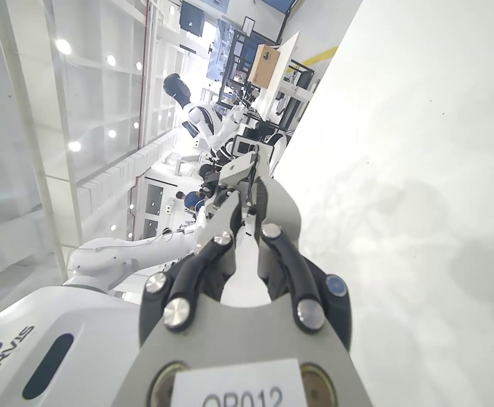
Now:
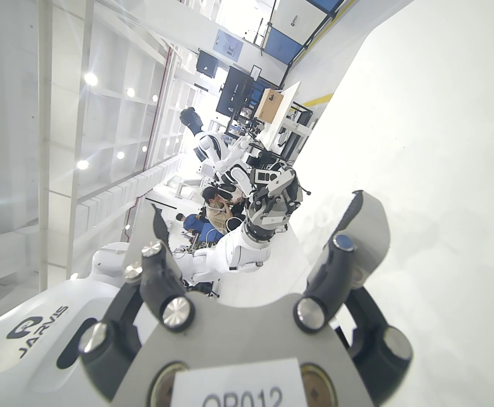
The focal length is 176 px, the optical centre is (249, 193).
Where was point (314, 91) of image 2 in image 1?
[316, 45]
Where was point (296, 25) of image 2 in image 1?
out of view
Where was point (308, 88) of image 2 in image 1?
[308, 41]
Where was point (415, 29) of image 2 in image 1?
out of view
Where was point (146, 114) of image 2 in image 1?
[132, 85]
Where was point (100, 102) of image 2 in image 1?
[79, 74]
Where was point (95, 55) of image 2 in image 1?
[64, 17]
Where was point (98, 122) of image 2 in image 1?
[82, 98]
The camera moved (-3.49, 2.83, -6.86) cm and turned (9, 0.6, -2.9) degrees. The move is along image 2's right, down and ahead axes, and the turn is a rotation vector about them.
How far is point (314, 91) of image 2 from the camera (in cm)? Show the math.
In image 1: (316, 45)
Lens distortion: small
Without the rotation = (316, 45) rotated by (-9, -0.6, 2.9) degrees = (313, 90)
Disparity in x = 313 - 314 = -1 px, too small to triangulate
Depth by eye ≈ 245.1 cm
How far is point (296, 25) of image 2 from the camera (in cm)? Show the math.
In image 1: out of view, so can't triangulate
Depth by eye ≈ 303.2 cm
